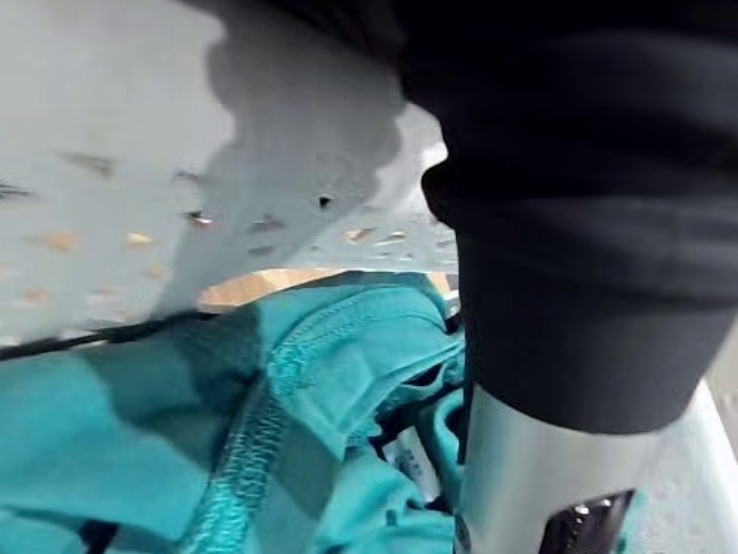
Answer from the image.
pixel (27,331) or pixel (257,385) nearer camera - Pixel (27,331).
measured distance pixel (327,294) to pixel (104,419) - 0.07 m.
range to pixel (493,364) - 0.07 m.
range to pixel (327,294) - 0.16 m.
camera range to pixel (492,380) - 0.07 m.
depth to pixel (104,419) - 0.12 m.
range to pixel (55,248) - 0.08 m.
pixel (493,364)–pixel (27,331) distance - 0.10 m.
